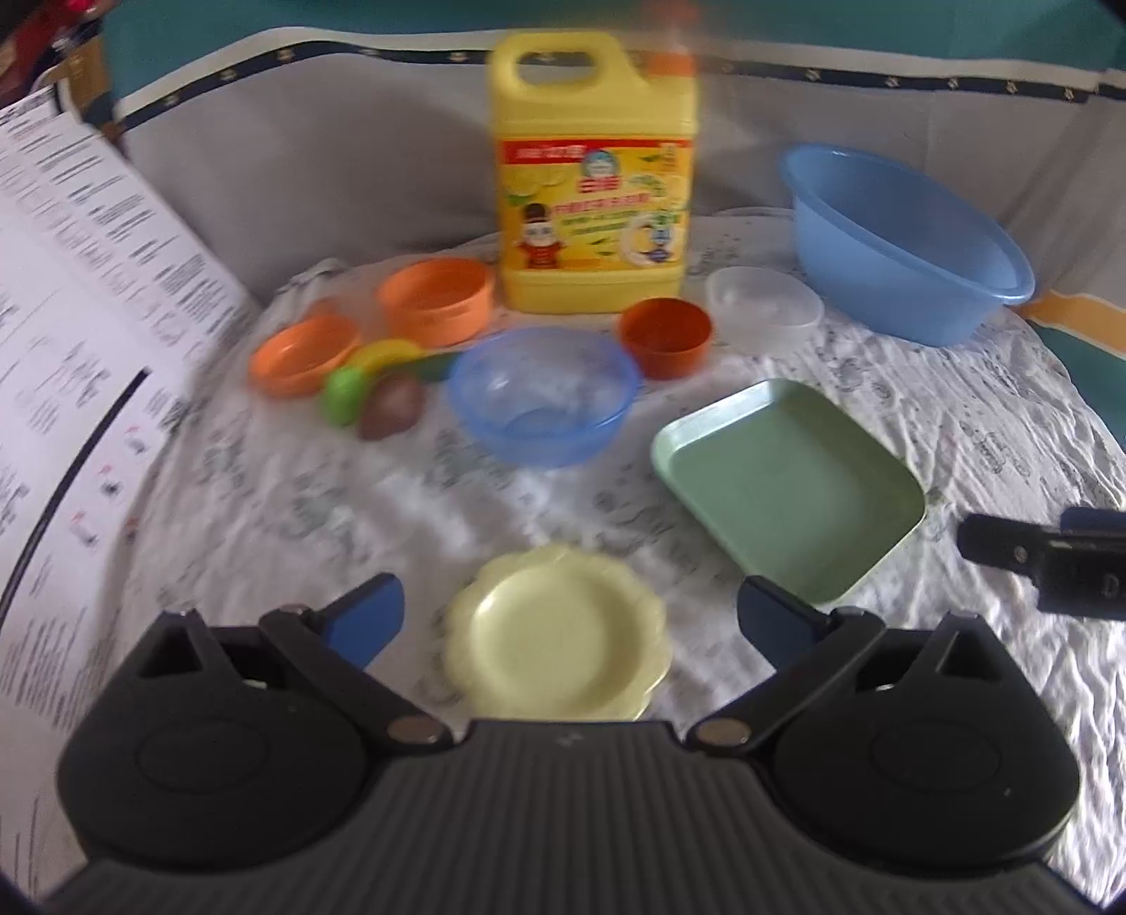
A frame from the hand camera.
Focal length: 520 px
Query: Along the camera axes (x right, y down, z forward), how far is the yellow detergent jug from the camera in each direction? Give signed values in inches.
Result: (0.7, -8.2, 12.8)
